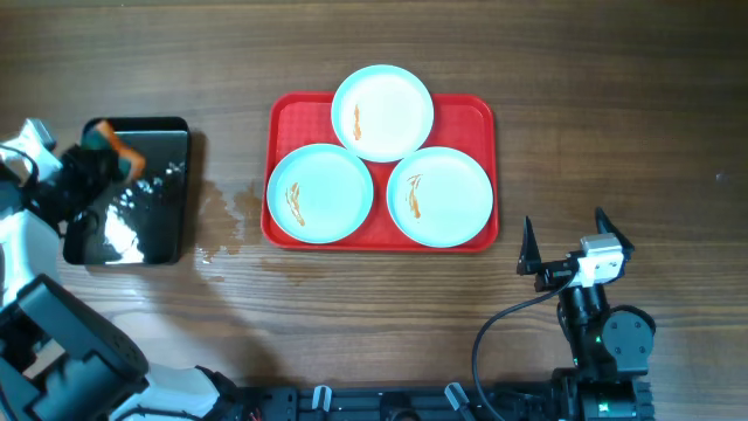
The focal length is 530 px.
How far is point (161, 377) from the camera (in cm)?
57.7
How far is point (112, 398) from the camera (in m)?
0.464
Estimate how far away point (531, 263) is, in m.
0.689
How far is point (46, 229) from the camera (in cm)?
58.8
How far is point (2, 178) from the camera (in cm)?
65.5
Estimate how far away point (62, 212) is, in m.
0.705
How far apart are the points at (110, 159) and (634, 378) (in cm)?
79.5
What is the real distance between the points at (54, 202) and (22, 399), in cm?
34.0
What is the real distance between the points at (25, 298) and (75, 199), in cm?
33.3
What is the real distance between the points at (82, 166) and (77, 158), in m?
0.013
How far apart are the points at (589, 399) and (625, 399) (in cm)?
4.3
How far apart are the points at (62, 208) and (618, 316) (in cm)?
70.4
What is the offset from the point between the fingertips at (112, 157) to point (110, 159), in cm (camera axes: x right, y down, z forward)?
0.2, 0.5, -1.1
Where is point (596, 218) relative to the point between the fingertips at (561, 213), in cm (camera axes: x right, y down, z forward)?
4.9, 0.7, -0.1
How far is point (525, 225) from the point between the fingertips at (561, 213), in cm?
5.4
